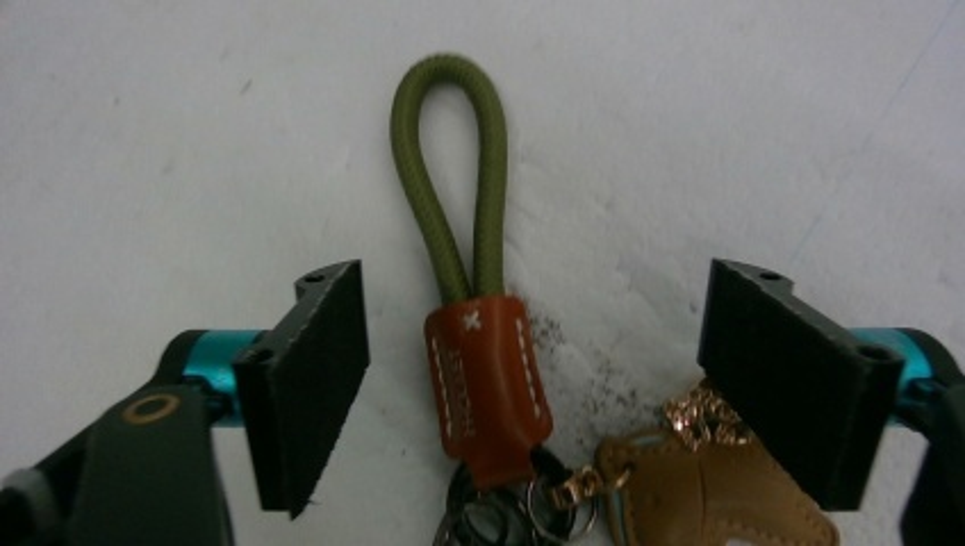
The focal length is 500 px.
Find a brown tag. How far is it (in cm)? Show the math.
Location: (490, 401)
Edges: (466, 301), (509, 482)
Apparent size = √((509 − 466)² + (482 − 301)²) = 186 px
Physical size ≈ 3.9 cm
Depth = focal length × physical size ÷ apparent size = 500 × 3.9 ÷ 186 = 10.5 cm
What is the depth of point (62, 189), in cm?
14.8
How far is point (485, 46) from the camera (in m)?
0.13
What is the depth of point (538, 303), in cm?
11.8
